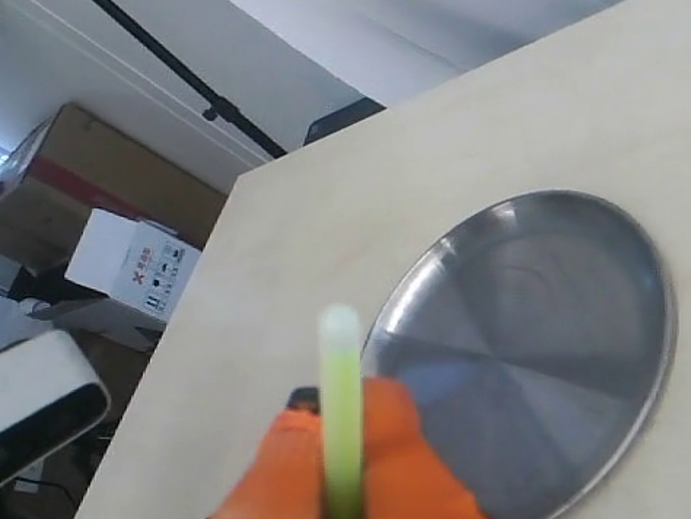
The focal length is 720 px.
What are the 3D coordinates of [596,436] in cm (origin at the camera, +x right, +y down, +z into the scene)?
(13.5, 9.5, 39.2)

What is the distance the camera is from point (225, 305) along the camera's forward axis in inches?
31.73

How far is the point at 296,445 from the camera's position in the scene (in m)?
0.09

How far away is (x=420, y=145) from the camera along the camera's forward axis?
0.69 meters

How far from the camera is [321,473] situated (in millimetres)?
88

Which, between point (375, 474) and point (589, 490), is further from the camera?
point (589, 490)

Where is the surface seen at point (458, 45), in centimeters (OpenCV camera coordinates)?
(13.1, -24.8, 83.4)

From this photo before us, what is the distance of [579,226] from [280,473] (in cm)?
42.2

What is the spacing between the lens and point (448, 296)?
20.98 inches

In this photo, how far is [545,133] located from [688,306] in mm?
209

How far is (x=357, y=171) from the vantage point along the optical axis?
2.465ft

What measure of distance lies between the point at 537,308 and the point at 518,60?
0.28 meters

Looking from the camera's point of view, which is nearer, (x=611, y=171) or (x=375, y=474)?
(x=375, y=474)

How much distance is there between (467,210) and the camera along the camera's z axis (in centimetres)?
58.3

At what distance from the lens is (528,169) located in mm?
557

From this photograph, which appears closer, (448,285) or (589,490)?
(589,490)

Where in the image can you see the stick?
(341, 397)

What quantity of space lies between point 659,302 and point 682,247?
4.1 cm
